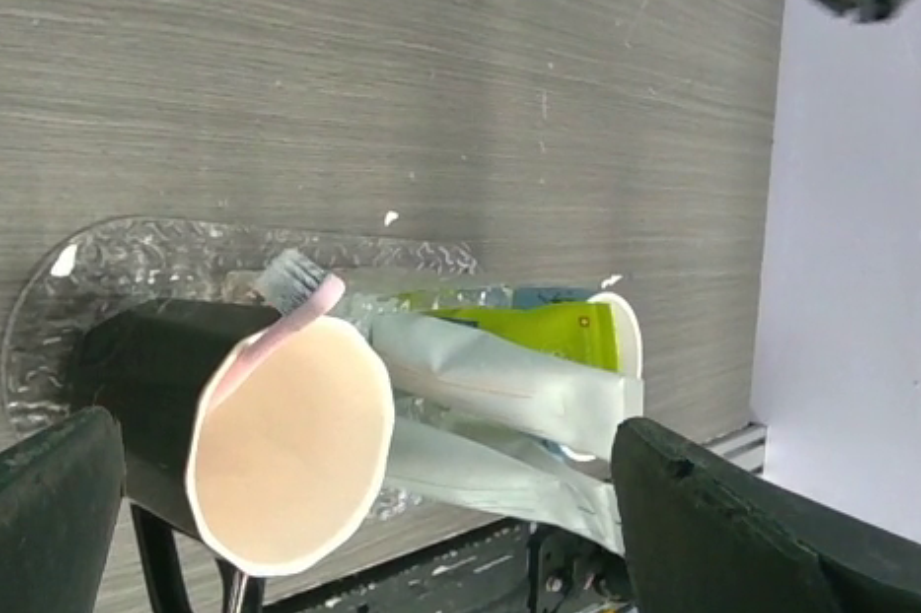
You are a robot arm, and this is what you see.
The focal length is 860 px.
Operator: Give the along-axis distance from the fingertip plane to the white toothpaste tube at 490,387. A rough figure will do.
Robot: 0.10 metres.
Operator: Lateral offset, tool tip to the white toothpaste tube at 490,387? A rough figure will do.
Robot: Should be 0.04 metres to the right.
